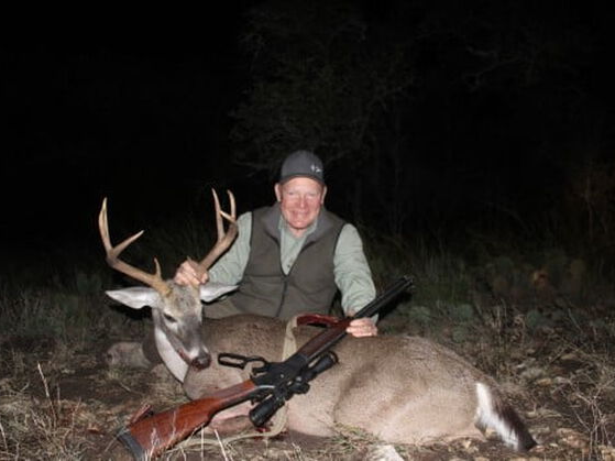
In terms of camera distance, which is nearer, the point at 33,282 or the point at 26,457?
the point at 26,457

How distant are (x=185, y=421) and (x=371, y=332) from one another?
1.05 meters

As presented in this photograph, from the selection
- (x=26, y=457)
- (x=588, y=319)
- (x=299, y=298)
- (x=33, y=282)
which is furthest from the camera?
(x=33, y=282)

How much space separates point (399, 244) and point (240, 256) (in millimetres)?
3335

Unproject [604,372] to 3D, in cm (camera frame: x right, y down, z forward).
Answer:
(179, 85, 401)

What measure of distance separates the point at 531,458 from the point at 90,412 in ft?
7.77

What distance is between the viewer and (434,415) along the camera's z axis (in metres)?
3.21

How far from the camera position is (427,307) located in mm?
5738

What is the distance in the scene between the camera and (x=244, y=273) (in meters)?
4.43

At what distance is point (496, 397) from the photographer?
3.24 meters

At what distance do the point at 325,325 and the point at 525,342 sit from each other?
1.90 meters

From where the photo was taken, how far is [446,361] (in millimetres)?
3374

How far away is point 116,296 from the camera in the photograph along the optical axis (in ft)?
12.7

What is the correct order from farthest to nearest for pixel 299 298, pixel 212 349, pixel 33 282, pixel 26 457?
pixel 33 282 → pixel 299 298 → pixel 212 349 → pixel 26 457

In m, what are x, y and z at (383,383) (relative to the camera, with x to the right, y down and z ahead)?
(0.38, 0.76, 3.29)

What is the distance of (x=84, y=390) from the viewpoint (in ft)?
13.7

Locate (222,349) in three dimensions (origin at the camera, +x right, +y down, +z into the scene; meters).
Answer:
(-0.47, 0.66, 3.71)

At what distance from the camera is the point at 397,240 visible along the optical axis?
7.84m

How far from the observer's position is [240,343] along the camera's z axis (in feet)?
12.1

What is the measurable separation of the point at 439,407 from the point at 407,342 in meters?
0.40

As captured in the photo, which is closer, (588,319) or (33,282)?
(588,319)

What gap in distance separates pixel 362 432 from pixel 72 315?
329 centimetres
